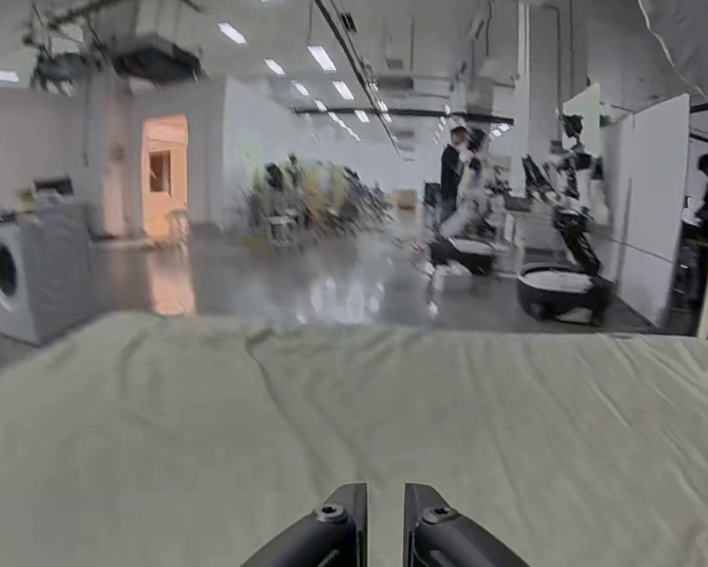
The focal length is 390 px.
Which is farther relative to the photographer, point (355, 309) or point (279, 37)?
point (279, 37)

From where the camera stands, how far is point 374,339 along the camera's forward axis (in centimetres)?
95.7

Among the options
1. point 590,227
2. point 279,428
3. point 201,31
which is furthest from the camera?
point 201,31

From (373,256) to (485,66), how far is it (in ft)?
14.756

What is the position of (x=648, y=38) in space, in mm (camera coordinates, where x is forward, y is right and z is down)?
(4951, 5249, -4712)

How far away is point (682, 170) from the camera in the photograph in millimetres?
1977

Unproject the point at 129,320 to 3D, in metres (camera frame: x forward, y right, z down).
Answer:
(1.075, -0.686, 0.098)

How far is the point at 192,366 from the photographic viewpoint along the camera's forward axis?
78.1 cm

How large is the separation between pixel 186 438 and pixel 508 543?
475mm

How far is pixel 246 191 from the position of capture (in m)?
7.176

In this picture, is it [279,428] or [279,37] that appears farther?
[279,37]

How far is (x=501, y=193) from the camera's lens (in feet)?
12.776

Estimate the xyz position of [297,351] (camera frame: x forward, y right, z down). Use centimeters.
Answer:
(87.3, -12.9, 15.3)

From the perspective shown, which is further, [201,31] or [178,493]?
[201,31]

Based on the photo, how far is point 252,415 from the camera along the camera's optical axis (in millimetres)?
612

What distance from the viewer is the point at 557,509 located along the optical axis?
1.275ft

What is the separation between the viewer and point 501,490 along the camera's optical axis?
0.436 metres

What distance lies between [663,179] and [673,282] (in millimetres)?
795

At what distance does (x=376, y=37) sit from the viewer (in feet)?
22.405

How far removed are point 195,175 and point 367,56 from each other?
4.036m

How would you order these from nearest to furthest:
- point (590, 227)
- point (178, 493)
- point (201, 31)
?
1. point (178, 493)
2. point (590, 227)
3. point (201, 31)

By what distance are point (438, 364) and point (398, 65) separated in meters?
7.670

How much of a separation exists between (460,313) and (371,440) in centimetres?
239.4
